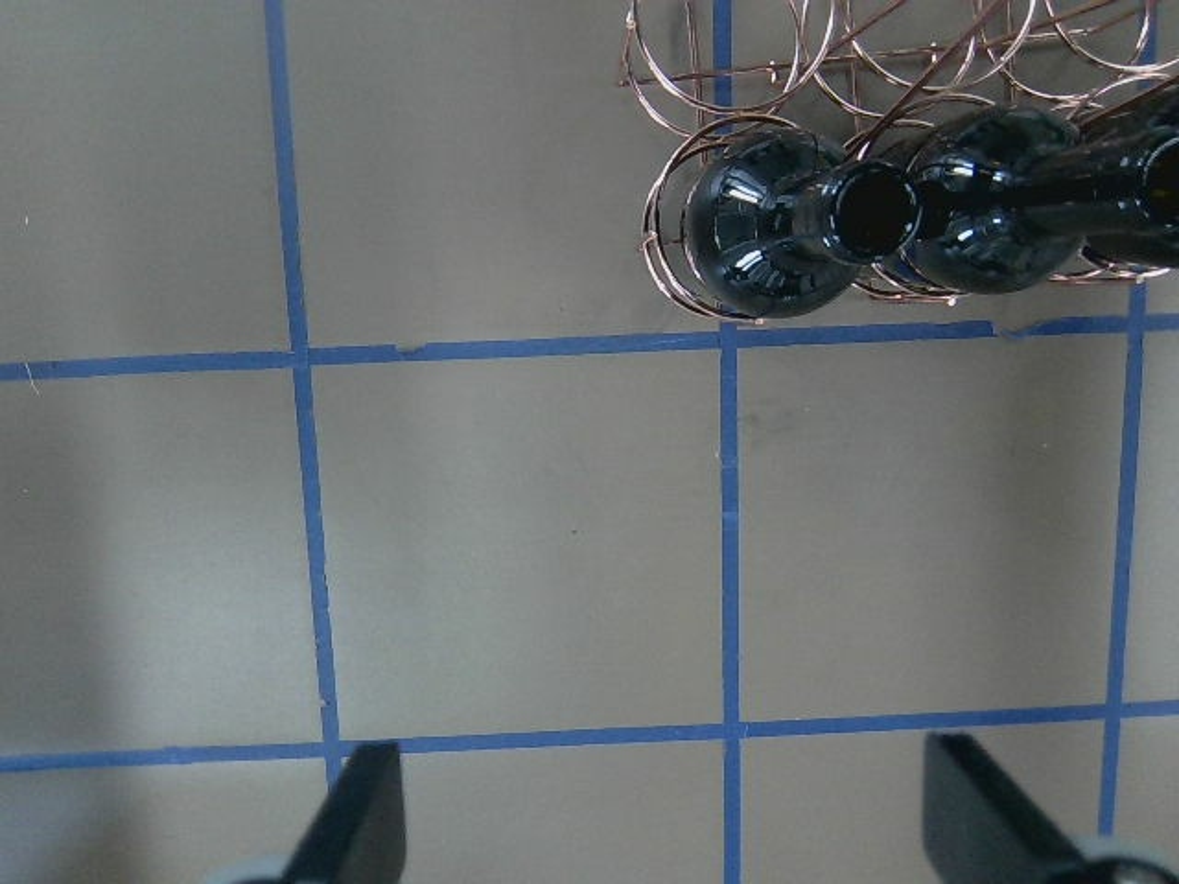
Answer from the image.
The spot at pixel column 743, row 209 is 171 mm above the tabletop.
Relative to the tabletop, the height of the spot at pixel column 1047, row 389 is 0 mm.
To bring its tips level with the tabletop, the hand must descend 339 mm.
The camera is 487 mm above the tabletop.
